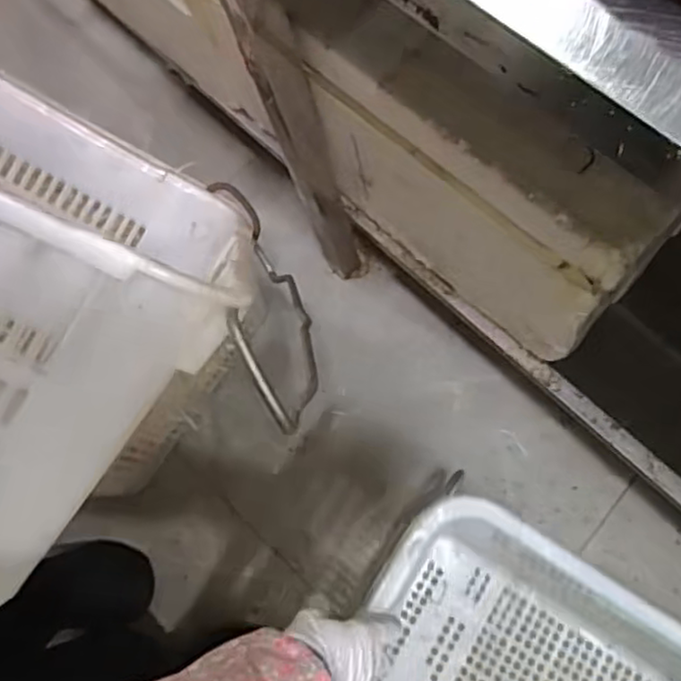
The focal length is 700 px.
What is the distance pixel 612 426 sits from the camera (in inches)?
32.69

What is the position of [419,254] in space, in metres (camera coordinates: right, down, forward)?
(0.105, -0.115, 0.904)

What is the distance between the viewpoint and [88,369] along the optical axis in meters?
0.463

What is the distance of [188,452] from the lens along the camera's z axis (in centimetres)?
112.2

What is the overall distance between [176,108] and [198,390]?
1.880 ft

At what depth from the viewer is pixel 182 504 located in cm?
109.9

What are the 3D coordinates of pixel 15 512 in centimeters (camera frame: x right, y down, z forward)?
(-20.7, 10.7, 48.7)

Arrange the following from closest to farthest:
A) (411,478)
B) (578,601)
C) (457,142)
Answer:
(457,142), (578,601), (411,478)

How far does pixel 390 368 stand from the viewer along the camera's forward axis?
3.615 feet

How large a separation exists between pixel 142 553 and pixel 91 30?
1.005 m

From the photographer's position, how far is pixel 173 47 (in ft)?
3.240

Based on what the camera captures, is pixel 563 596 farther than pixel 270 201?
No

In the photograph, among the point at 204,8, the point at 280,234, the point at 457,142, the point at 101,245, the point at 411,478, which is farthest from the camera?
the point at 280,234

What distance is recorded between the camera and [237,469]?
1.102m

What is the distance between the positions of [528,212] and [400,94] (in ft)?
0.492

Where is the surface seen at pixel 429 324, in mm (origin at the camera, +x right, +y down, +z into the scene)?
(143, -28, 1105)

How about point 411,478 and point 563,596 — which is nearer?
point 563,596

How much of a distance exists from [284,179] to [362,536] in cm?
61.2

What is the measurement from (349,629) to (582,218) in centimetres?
37.4

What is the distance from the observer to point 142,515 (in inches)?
43.32

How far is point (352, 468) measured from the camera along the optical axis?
3.505 ft

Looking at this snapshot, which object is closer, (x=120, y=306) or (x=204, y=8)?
(x=120, y=306)

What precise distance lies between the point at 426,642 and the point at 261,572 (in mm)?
251
